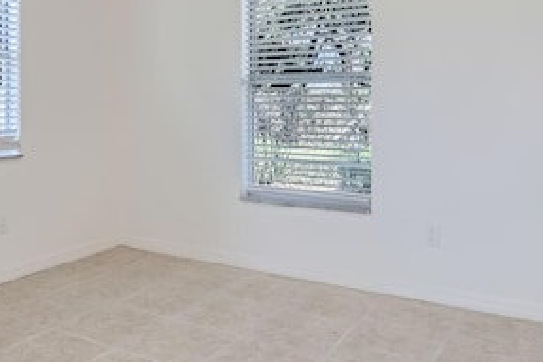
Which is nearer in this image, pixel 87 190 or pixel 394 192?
pixel 394 192

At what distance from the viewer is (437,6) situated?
3236 mm

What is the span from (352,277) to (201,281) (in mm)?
955

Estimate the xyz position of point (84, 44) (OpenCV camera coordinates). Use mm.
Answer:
(-1404, -1020, 4110)

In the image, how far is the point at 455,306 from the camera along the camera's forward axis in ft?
11.1

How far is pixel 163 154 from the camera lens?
433 cm

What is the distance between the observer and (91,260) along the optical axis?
4.19 meters

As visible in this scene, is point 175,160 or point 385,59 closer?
point 385,59

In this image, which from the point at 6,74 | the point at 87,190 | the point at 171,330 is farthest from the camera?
the point at 87,190

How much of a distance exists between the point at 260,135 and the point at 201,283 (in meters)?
1.07

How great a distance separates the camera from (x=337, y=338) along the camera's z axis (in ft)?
9.69

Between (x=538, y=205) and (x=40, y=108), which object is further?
(x=40, y=108)

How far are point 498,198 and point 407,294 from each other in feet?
2.53

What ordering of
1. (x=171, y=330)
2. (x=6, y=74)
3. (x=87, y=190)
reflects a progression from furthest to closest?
(x=87, y=190) > (x=6, y=74) > (x=171, y=330)

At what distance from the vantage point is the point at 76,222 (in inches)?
166

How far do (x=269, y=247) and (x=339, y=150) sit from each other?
824mm

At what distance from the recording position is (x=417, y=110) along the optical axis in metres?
3.38

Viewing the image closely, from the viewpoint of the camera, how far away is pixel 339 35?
3.58 metres

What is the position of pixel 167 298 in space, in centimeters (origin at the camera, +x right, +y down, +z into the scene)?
(-62, 68, 344)

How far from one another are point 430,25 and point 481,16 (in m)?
0.28

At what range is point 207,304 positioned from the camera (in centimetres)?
337

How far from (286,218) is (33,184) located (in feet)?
5.71

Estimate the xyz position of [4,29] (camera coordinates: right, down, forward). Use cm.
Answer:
(-175, -99, 355)
